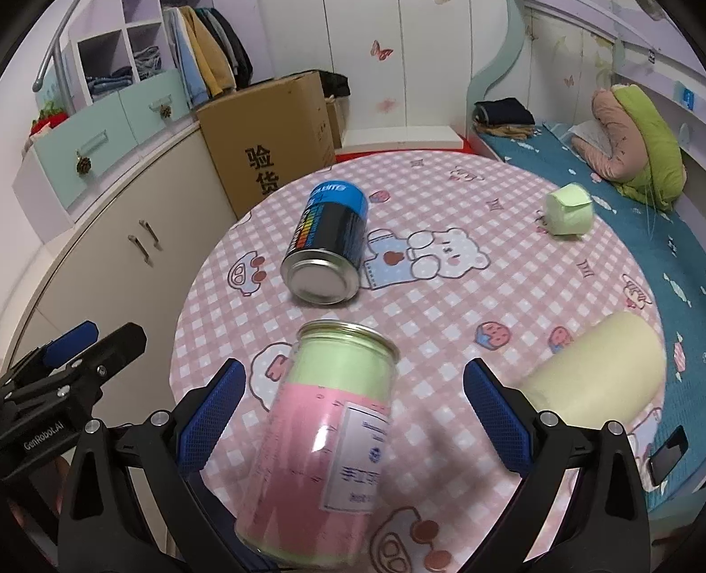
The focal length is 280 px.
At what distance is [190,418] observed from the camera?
6.9cm

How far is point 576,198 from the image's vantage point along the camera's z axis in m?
0.222

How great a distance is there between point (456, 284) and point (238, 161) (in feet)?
3.396

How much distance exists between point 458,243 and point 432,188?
12.0 centimetres

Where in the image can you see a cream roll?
[596,380]

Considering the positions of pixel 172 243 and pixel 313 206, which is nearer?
pixel 313 206

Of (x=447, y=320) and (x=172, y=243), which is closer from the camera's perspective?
(x=447, y=320)

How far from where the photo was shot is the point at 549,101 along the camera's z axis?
3.644 ft

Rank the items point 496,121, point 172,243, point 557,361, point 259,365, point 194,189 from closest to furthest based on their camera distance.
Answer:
point 557,361, point 259,365, point 172,243, point 194,189, point 496,121

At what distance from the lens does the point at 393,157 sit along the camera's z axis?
0.433 m

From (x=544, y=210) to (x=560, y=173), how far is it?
3.197 ft

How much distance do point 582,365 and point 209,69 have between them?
1.394 meters

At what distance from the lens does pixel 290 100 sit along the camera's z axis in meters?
0.764

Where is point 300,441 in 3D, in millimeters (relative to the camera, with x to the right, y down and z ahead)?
(-24, 72, 112)

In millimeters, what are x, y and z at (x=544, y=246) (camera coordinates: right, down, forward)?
(218, -45, 256)

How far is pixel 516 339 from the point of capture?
0.195m

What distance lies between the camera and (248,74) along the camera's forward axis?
3.563 feet

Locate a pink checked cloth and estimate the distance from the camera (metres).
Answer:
[466, 317], 0.217 metres

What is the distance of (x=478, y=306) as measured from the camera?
0.222 m

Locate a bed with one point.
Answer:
[604, 198]
